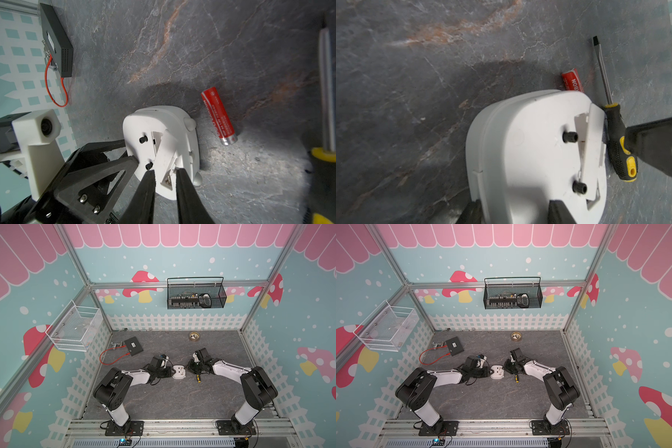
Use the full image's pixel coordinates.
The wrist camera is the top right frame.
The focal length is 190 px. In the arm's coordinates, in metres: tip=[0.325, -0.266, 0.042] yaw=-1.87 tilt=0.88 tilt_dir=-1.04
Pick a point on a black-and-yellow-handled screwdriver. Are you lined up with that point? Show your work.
Black-and-yellow-handled screwdriver: pixel (616, 141)
Spot straight below the gripper: (511, 213)
Error right in the image ≈ 0.158 m
Error up in the image ≈ 0.029 m
Image right, in the arm's axes = (cos(yaw), sin(yaw)) = (cos(-1.87), sin(-1.87)) = (-0.295, -0.956)
Image up, in the arm's axes = (-sin(yaw), cos(yaw)) = (0.956, -0.295)
Move = error right × image right + error up × image up = 0.158 × (-0.295, -0.956) + 0.029 × (0.956, -0.295) = (-0.019, -0.160) m
Target = tip + move = (0.325, -0.266) + (-0.019, -0.160) = (0.306, -0.426) m
Distance to move = √((-0.019)² + (-0.160)²) = 0.161 m
Lined up (within 0.02 m)? 0.161 ≥ 0.02, so no
